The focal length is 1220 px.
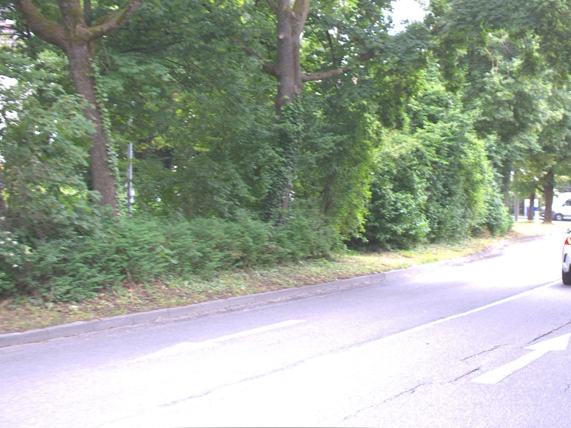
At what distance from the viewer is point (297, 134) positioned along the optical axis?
79.7ft

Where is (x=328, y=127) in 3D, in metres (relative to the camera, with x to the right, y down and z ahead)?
(0.94, -1.87, 26.54)

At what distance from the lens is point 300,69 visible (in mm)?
24382

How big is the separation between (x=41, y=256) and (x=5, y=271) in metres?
0.61

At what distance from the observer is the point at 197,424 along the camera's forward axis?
842cm

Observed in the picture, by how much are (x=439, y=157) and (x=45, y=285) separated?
63.9 feet

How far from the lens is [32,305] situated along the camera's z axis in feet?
49.2

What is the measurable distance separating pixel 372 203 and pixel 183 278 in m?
10.7

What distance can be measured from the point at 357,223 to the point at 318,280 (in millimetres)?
7225

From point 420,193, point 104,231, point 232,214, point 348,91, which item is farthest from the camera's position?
point 420,193

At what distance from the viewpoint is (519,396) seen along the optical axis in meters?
10.1

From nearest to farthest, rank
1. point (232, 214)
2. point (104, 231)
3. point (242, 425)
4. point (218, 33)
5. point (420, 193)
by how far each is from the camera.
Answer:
point (242, 425)
point (104, 231)
point (218, 33)
point (232, 214)
point (420, 193)

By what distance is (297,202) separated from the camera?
2454 centimetres

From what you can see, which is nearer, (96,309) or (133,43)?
(96,309)

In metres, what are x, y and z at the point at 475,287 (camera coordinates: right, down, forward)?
(3.59, 1.38, 23.08)

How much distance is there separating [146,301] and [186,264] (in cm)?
252

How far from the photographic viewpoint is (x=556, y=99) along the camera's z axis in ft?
133

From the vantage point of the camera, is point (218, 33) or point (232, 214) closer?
point (218, 33)

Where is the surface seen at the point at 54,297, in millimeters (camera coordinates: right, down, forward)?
(-2930, 1054, 15471)

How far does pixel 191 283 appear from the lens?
1862cm

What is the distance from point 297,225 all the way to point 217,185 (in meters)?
2.05

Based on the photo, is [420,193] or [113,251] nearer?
[113,251]

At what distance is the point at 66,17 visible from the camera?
20.5 meters
